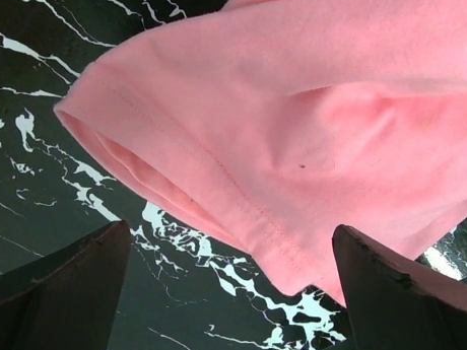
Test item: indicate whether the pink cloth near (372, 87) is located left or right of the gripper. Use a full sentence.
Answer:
To grasp the pink cloth near (372, 87), the jaws have to slide right.
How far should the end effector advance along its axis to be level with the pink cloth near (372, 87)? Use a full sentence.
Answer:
Along the gripper's pointing direction, the pink cloth near (372, 87) lies ahead of the fingertips by 4.8cm.
